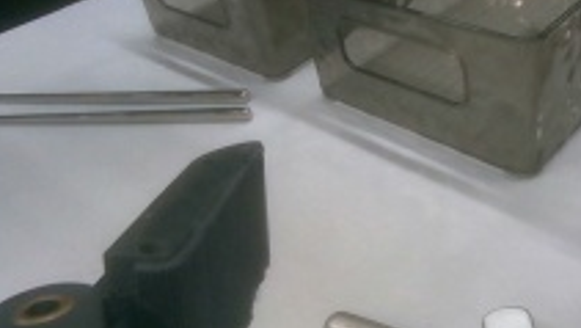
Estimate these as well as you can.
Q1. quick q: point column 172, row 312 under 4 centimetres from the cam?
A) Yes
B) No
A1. B)

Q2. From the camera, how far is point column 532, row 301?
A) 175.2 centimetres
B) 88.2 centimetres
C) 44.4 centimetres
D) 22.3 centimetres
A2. D)

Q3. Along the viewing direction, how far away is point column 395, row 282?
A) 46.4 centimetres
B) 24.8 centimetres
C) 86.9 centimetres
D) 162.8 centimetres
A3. B)

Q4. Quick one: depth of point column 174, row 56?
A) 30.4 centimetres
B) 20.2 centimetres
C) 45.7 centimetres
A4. C)

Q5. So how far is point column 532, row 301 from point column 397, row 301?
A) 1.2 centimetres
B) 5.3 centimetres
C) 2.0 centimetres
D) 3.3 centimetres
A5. B)

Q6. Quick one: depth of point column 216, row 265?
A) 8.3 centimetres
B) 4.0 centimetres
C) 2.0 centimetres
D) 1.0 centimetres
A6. A)

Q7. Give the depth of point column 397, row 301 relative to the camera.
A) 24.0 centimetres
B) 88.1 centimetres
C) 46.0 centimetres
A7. A)

